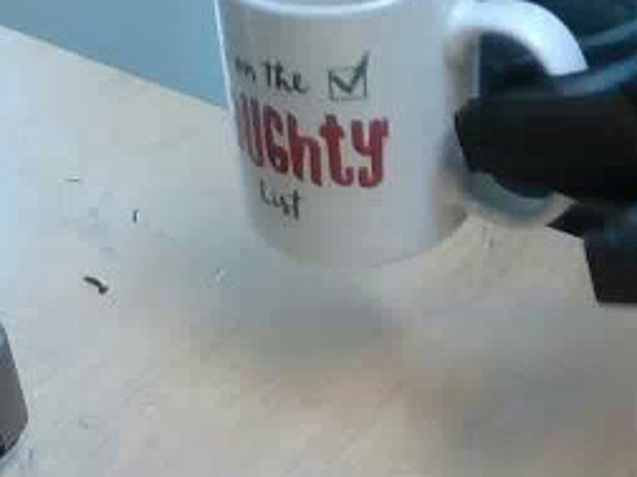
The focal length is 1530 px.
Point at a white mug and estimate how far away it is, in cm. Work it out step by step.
Location: (355, 16)
Edge pixels: (228, 93), (572, 37)
Size in pixels = √((572 - 228)² + (93 - 37)²) = 349 px
Physical size ≈ 10.4 cm
Distance from the camera = focal length × physical size / size in pixels = 1530 × 10.4 / 349 = 45.6 cm
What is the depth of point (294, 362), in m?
0.58
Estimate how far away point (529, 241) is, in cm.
66.8
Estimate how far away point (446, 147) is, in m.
0.47
